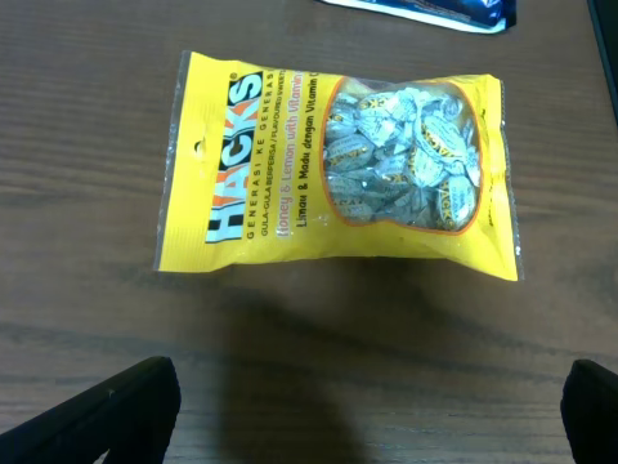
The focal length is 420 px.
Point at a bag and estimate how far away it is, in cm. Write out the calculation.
Pixel: (328, 165)
Opposite edges: (167, 162), (507, 169)
Size in pixels = sqrt((507 - 167)**2 + (169 - 162)**2) = 340 px
True size ~ 16.5 cm
Distance = focal length * true size / size in pixels = 420 * 16.5 / 340 = 20.4 cm
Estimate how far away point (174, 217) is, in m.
0.191
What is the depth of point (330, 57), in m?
0.250
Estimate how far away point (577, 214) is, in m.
0.229
